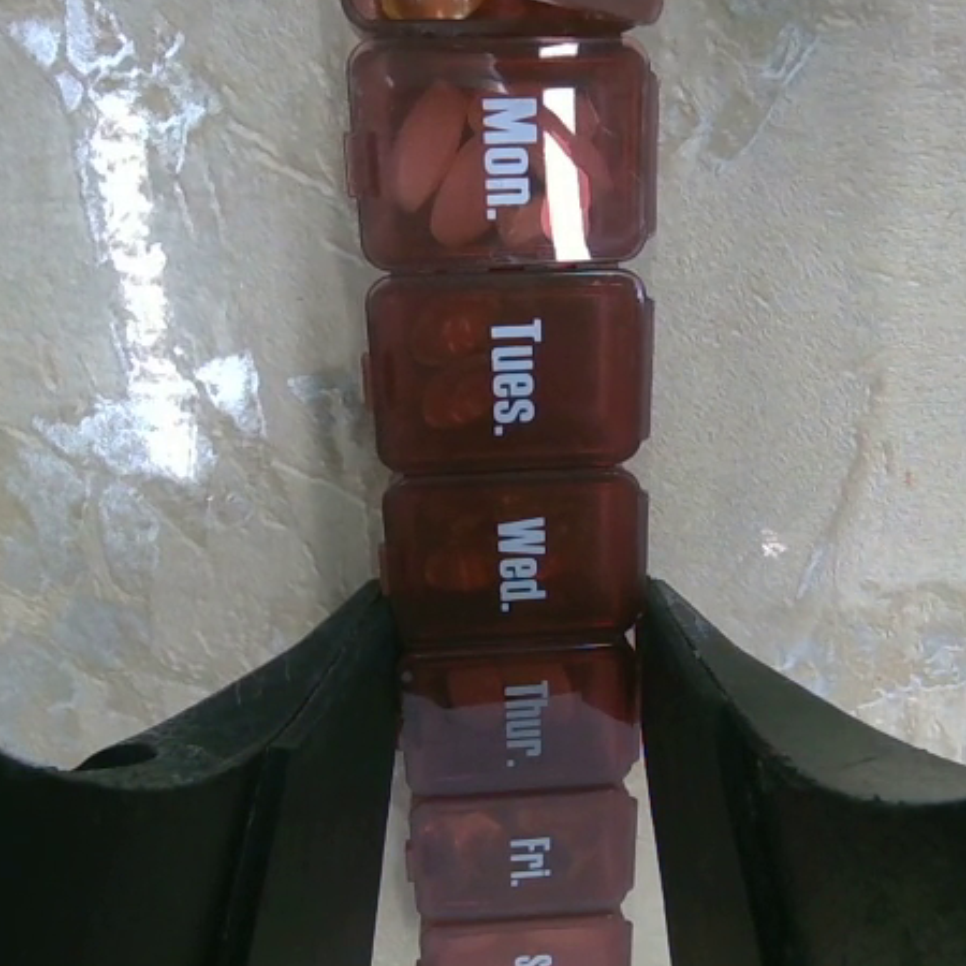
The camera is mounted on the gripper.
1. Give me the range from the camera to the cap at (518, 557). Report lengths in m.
Approximately 0.127 m
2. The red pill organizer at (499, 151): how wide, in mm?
Approximately 27 mm
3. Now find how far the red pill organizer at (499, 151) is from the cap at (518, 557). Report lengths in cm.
Approximately 5.6 cm
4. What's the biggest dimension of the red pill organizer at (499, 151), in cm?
Approximately 4.0 cm
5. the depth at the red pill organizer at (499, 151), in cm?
Approximately 10.7 cm
